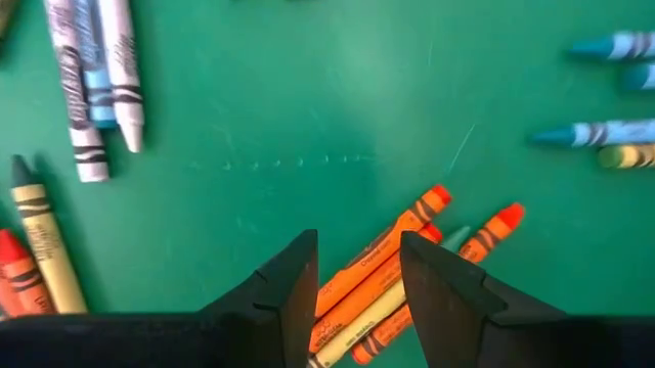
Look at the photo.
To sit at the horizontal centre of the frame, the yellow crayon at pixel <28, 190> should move right.
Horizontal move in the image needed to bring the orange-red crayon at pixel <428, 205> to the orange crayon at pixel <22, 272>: left.
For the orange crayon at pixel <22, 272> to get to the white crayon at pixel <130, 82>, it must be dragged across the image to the right.
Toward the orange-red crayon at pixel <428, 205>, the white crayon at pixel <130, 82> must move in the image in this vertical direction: down.
